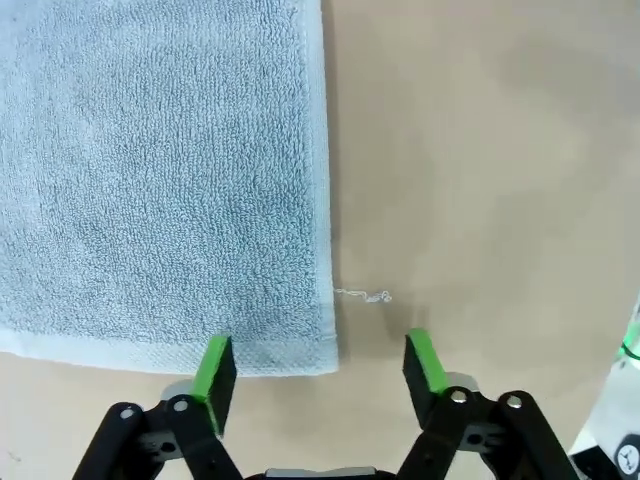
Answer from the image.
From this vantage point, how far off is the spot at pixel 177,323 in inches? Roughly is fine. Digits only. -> 6
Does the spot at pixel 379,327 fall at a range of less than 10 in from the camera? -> Yes.
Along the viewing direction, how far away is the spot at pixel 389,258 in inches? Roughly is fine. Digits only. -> 6
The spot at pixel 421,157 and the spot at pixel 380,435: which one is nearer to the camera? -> spot at pixel 421,157
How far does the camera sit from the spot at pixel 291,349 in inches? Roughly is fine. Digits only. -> 6
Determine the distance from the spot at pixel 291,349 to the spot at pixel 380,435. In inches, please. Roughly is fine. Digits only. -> 3
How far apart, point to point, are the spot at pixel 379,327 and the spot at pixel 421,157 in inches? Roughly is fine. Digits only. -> 3
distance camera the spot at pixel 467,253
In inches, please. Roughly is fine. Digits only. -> 6
